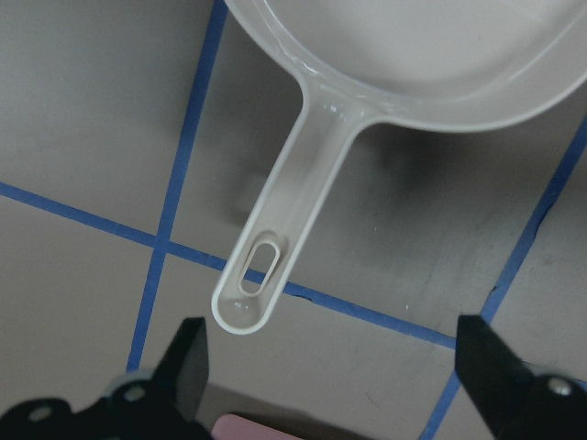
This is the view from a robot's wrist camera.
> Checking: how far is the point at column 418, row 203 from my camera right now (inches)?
~11.2 in
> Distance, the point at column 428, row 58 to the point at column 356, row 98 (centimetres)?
~5.8 cm
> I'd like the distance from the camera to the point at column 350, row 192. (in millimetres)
~286 mm
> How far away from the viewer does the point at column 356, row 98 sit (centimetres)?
~23.6 cm
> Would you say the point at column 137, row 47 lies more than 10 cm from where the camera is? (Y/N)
Y
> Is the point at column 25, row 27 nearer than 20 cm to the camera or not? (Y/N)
N
